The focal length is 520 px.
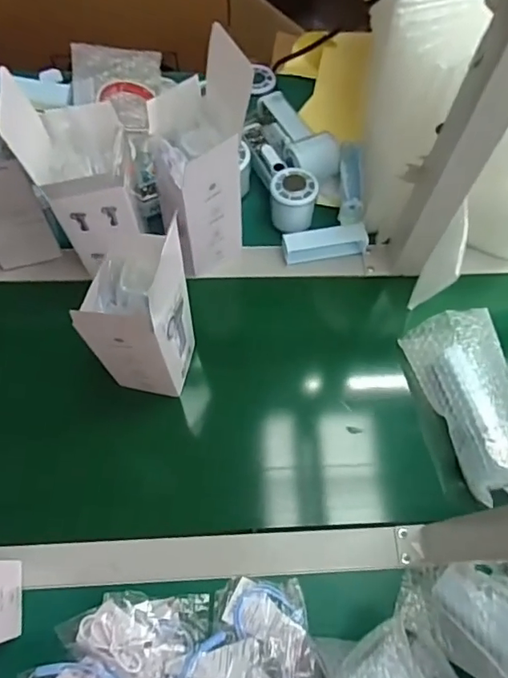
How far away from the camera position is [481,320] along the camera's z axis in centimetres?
58.3

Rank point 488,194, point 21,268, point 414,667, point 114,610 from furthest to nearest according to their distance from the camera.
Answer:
point 21,268, point 488,194, point 114,610, point 414,667

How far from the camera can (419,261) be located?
623 millimetres

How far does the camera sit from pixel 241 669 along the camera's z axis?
1.509ft

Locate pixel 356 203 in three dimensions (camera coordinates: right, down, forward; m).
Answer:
(0.129, -0.166, 0.665)

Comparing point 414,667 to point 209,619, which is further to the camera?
point 209,619

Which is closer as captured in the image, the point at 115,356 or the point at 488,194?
the point at 115,356

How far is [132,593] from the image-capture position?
48.8cm

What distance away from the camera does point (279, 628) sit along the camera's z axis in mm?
481

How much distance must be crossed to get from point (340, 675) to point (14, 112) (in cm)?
55.4

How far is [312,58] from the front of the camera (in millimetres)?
811

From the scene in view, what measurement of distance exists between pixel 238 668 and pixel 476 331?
1.383 feet

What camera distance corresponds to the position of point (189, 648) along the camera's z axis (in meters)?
0.478

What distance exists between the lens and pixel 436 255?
60.0 cm

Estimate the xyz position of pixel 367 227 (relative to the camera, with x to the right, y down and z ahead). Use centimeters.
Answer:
(14.1, -13.6, 65.9)

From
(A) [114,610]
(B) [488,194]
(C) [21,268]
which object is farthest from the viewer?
(C) [21,268]

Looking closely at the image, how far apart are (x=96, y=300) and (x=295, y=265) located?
277 millimetres

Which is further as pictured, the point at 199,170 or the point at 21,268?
the point at 21,268

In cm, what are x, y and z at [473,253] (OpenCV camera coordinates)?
(28.2, -10.8, 67.7)

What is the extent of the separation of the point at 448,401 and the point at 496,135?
0.855 ft

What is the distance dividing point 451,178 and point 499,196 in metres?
0.122

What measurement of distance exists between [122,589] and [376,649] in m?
0.243

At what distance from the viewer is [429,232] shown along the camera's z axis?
57.7 cm
